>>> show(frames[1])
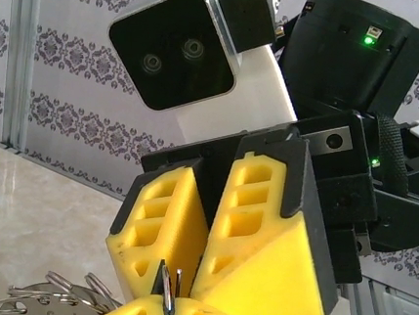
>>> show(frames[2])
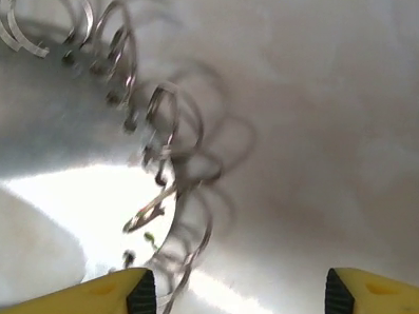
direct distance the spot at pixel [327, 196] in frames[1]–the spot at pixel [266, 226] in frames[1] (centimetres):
6
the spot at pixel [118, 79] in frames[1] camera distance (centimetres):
72
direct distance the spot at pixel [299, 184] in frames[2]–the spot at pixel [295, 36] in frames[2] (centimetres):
4
